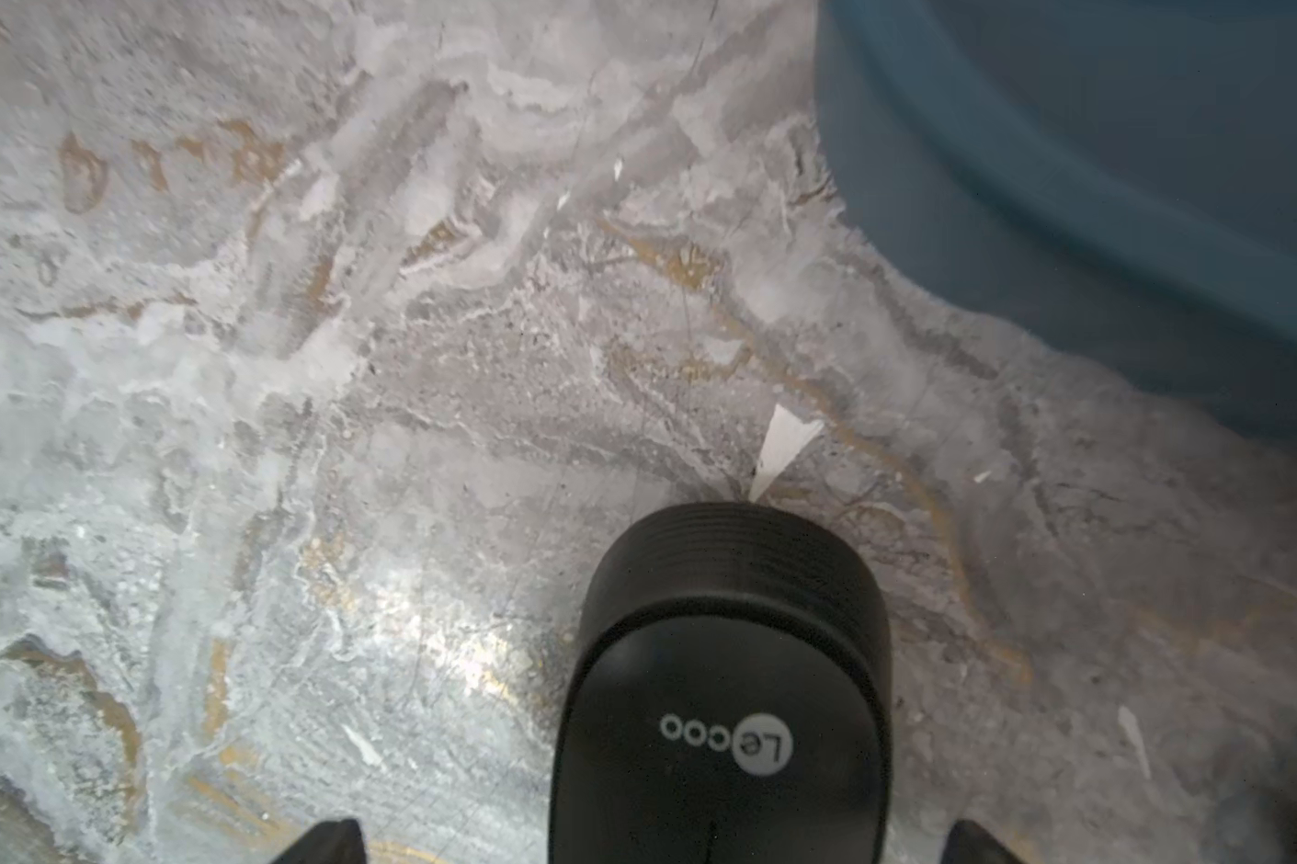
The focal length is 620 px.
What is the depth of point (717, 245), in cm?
12.1
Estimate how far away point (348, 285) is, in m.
0.133
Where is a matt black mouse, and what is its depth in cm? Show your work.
Pixel: (720, 771)
Endpoints: (557, 751), (887, 800)
Apparent span = √((887 − 557)² + (800 − 751)²) = 334 px
Physical span ≈ 5.3 cm
Depth = focal length × physical span / apparent span = 620 × 5.3 / 334 = 9.8 cm
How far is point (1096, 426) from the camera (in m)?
0.113
